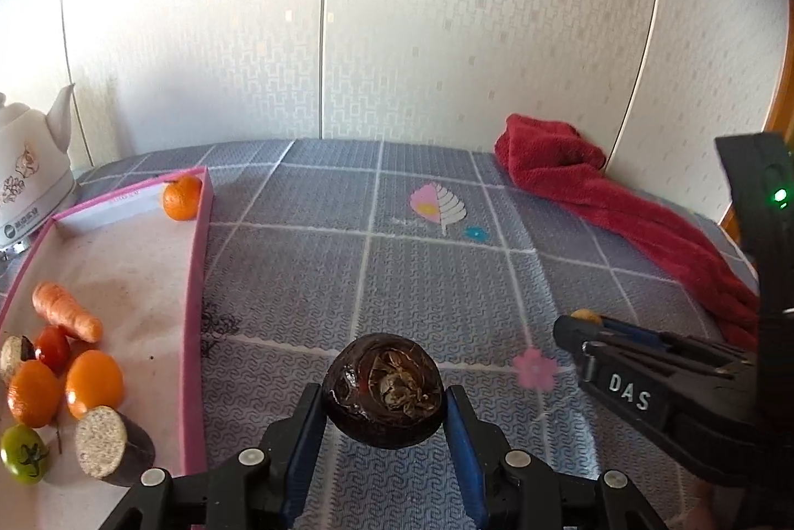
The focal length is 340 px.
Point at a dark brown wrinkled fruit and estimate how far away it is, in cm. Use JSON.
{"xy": [384, 390], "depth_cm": 10.8}
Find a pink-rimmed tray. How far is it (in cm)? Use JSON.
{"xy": [130, 263], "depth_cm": 20.6}
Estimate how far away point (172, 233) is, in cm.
23.1
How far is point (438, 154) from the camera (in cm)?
35.1
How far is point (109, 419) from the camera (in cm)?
10.6
